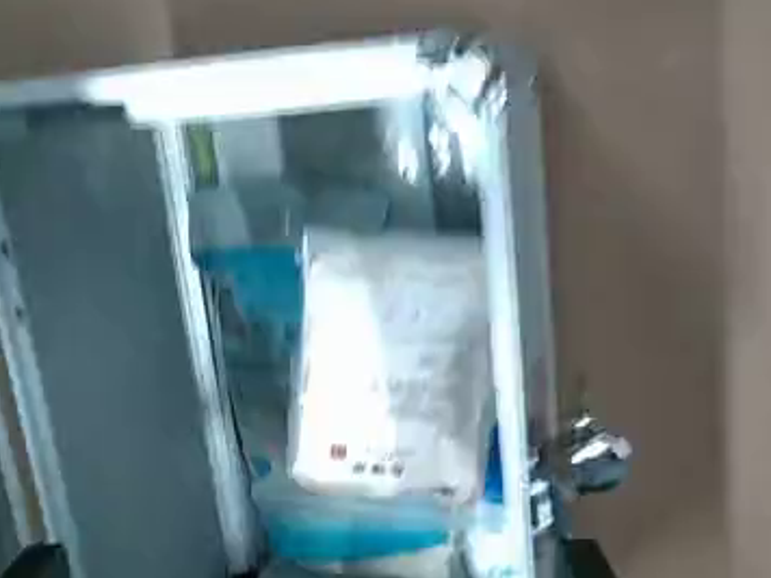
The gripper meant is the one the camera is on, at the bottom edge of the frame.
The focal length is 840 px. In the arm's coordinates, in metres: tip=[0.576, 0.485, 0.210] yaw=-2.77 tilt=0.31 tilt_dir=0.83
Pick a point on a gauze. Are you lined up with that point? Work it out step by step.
Gauze: pixel (390, 362)
Going straight down, the gripper lands at: (458, 317)
Gap right in the picture: about -0.023 m
Gap up in the picture: about -0.017 m
Picture right, in the arm's axes = (cos(yaw), sin(yaw)) = (cos(-2.77), sin(-2.77)) = (-0.932, -0.363)
Picture up, in the arm's axes = (-sin(yaw), cos(yaw)) = (0.363, -0.932)
Move = gap right * picture right + gap up * picture up = -0.023 * (-0.932, -0.363) + (-0.017) * (0.363, -0.932) = (0.015, 0.024) m
New position = tip + move = (0.576, 0.485) + (0.015, 0.024) = (0.591, 0.509) m
Distance to move = sqrt(0.015^2 + 0.024^2) = 0.028 m
Lined up (within 0.02 m)? 0.028 >= 0.02, so no
